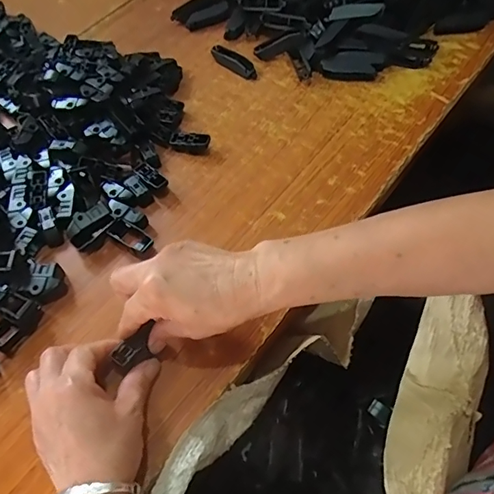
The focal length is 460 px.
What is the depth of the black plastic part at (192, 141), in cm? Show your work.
Opposite edges: (168, 140), (209, 144)
Real span ≈ 4.8 cm
Apparent span = √((209 − 168)² + (144 − 140)²) = 41 px
Depth = focal length × real span ÷ apparent span = 460 × 4.8 ÷ 41 = 53.9 cm
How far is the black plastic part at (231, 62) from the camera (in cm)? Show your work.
Opposite edges: (211, 49), (257, 76)
Real span ≈ 7.1 cm
Apparent span = √((257 − 211)² + (76 − 49)²) = 53 px
Depth = focal length × real span ÷ apparent span = 460 × 7.1 ÷ 53 = 61.6 cm
